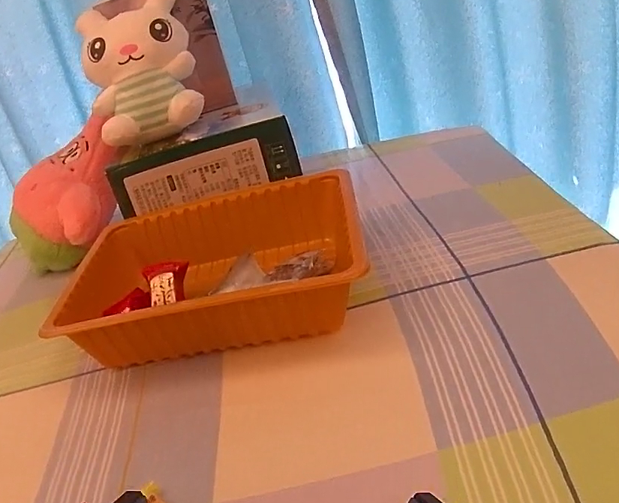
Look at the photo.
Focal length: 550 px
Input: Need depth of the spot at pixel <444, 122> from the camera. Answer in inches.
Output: ~34.7 inches.
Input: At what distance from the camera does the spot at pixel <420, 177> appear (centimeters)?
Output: ~67.9 centimeters.
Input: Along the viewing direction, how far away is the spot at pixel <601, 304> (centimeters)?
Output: ~40.6 centimeters.
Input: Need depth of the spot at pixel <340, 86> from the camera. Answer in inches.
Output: ~32.6 inches.
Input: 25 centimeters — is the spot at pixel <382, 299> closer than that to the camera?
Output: No.
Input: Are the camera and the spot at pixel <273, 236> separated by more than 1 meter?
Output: No.
